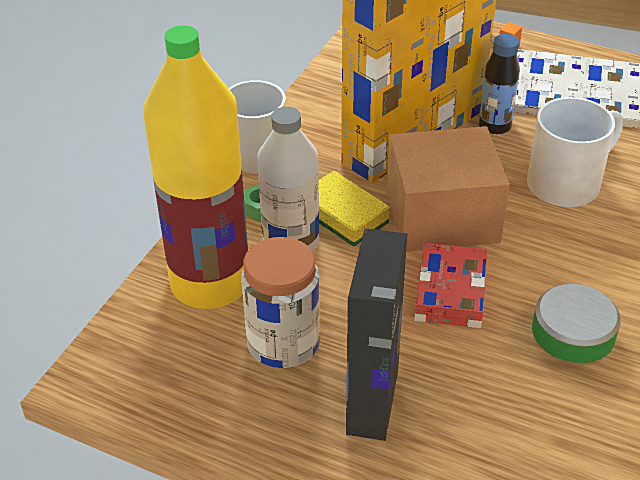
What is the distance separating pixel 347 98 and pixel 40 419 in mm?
493

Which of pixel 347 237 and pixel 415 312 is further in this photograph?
pixel 347 237

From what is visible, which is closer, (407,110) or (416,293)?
(416,293)

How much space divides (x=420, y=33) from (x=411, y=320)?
325 millimetres

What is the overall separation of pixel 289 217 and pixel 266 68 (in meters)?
1.622

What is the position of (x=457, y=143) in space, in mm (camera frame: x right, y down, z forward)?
(154, -108, 1160)

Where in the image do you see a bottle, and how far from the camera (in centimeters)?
[289, 181], 107.6 centimeters

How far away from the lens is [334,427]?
987 mm

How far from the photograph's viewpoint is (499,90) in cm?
126.9

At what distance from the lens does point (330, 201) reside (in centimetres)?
118.4

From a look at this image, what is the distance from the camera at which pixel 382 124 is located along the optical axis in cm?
119.7

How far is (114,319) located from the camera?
1091mm

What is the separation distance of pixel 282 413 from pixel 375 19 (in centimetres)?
42.3

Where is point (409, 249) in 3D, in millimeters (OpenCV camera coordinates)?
(100, 11, 1158)

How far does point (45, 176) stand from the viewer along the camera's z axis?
2.366 metres

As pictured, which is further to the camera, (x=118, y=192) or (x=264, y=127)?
(x=118, y=192)

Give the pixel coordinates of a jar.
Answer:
[281, 302]

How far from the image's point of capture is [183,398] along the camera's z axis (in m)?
1.014

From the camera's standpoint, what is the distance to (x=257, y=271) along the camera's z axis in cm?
97.1
